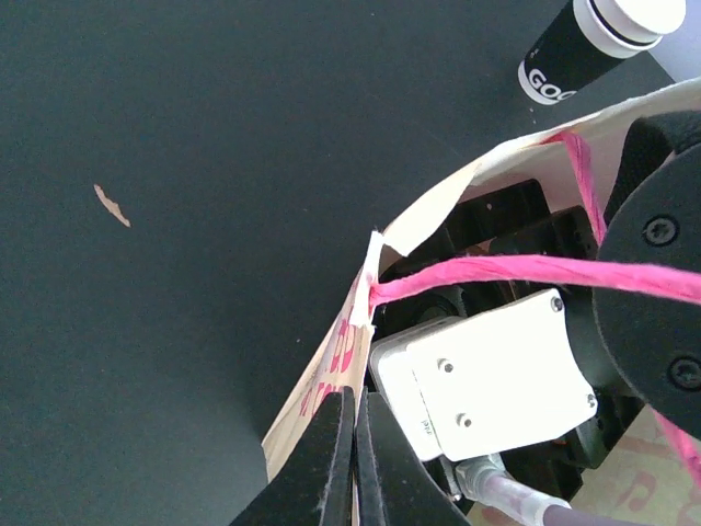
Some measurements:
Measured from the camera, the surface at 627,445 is one hundred seventy-two millimetres away.
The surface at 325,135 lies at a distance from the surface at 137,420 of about two hundred seventy-four millimetres.
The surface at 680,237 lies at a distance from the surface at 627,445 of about one hundred thirty millimetres.
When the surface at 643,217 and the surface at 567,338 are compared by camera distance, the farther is the surface at 567,338.
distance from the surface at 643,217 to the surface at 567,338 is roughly eighty-four millimetres
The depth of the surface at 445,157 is four hundred twenty millimetres.
